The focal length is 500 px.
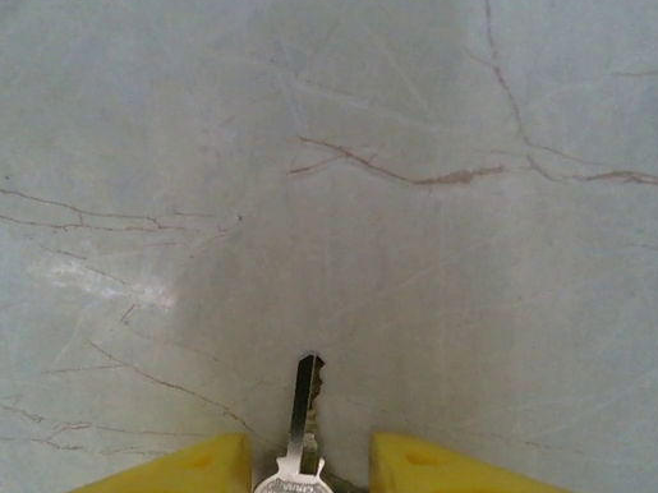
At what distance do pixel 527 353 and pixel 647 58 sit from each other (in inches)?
1.81

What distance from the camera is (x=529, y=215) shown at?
0.08m

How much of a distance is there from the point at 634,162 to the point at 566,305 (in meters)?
0.02

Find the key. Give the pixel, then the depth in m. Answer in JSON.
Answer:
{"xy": [302, 409], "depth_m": 0.088}

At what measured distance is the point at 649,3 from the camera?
0.221 ft

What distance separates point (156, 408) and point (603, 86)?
8.9 cm

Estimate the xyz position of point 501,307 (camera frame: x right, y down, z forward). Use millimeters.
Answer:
(28, 10, 82)

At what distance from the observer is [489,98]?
7.1cm

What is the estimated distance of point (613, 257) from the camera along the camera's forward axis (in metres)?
0.08

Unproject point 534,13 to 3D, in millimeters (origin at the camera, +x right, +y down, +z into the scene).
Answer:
(27, -30, 68)

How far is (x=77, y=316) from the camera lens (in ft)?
0.28

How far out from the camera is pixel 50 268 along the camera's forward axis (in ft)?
0.27

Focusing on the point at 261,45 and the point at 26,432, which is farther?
the point at 26,432

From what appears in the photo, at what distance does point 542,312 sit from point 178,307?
0.06 m

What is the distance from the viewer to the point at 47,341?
87 millimetres

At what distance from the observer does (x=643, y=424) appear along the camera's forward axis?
0.288 feet
